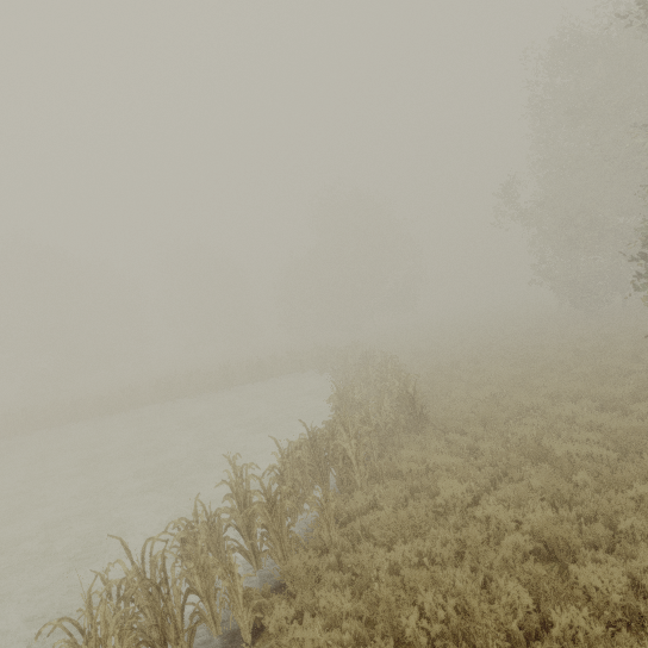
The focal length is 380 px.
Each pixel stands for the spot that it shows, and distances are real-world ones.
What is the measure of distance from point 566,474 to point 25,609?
453 inches

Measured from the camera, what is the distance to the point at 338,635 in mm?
4913

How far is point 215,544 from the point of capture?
22.9 ft

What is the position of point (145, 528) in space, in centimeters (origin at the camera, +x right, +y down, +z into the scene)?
(-490, 561, 1019)

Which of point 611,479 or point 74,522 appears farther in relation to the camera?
point 74,522

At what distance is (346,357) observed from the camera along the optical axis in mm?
23583

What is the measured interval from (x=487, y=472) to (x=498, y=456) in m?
0.49

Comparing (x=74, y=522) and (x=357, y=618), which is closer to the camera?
(x=357, y=618)

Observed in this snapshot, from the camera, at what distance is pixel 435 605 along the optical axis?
17.7 ft

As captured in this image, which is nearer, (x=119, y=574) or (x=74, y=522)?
(x=119, y=574)

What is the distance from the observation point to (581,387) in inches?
500

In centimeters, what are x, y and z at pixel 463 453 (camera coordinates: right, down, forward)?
(366, 340, 1014)

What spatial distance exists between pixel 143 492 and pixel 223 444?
13.6ft

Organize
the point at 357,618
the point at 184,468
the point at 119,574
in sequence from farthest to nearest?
the point at 184,468 > the point at 119,574 > the point at 357,618

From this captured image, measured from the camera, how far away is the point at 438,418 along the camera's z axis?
42.9ft

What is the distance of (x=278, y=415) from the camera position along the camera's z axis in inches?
772

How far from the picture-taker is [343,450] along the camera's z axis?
9.95 meters

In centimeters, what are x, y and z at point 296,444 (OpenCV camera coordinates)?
(-73, 309, 968)

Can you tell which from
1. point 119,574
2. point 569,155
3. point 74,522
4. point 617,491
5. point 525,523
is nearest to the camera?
point 525,523
